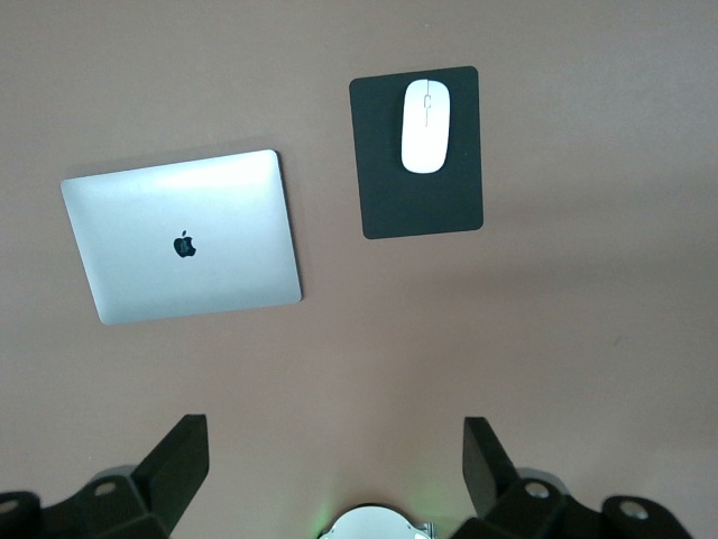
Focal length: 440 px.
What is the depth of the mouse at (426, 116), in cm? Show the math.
Actual size ~ 11.3 cm
Edges: (422, 173), (429, 79)
Size in pixels = sqrt((429 - 422)**2 + (173 - 79)**2) = 94 px
Distance = focal length * actual size / size in pixels = 440 * 11.3 / 94 = 52.9 cm
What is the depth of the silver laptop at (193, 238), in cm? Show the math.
Actual size ~ 30.4 cm
Edges: (81, 255), (289, 225)
Size in pixels = sqrt((289 - 81)**2 + (255 - 225)**2) = 210 px
Distance = focal length * actual size / size in pixels = 440 * 30.4 / 210 = 63.7 cm
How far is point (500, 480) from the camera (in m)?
0.11
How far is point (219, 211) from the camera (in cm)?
59.1
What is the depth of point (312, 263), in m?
0.61
